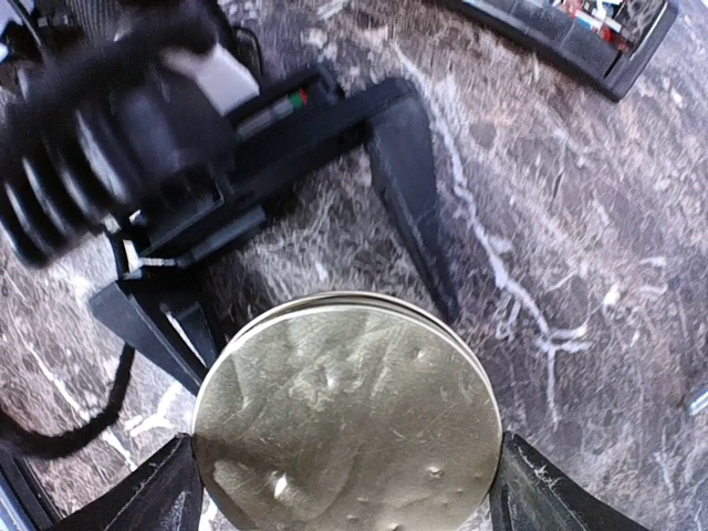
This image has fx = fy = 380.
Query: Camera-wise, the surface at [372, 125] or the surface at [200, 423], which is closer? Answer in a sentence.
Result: The closer one is the surface at [200, 423].
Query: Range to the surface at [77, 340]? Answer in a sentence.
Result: I'd estimate 19 cm.
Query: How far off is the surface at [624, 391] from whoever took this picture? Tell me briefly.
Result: Estimated at 17 cm.
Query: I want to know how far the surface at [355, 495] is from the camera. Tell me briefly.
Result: Approximately 9 cm.
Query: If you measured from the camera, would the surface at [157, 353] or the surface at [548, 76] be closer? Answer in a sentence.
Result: I'd say the surface at [157, 353].
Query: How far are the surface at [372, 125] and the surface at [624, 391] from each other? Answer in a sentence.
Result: My estimate is 20 cm.
